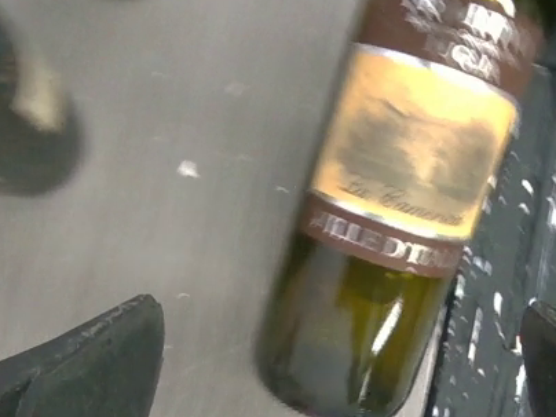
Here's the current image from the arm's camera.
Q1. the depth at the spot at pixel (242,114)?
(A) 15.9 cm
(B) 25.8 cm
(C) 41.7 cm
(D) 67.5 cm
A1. (C) 41.7 cm

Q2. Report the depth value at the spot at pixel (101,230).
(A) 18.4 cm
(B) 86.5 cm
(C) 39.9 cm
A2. (C) 39.9 cm

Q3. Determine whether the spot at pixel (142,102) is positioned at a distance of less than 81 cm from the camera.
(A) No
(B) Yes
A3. (B) Yes

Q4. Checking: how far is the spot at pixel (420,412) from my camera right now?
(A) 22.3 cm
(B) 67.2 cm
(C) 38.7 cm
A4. (C) 38.7 cm

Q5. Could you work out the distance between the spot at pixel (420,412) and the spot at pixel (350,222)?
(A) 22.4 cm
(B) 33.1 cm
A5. (A) 22.4 cm

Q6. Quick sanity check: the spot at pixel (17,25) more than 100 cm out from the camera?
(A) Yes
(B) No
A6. (B) No

